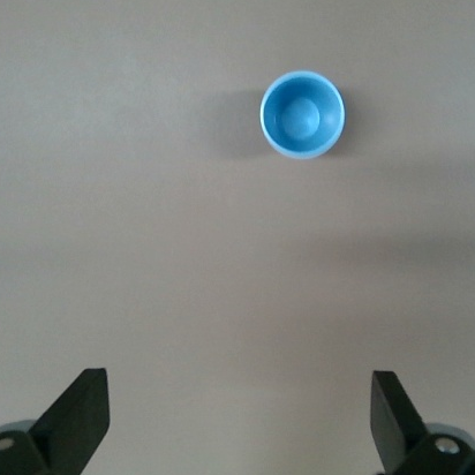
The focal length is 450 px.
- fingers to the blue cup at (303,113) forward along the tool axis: 364 mm
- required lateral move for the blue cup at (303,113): Right
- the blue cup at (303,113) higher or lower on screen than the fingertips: Higher
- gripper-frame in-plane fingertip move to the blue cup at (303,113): Right: 51 mm; up: 163 mm
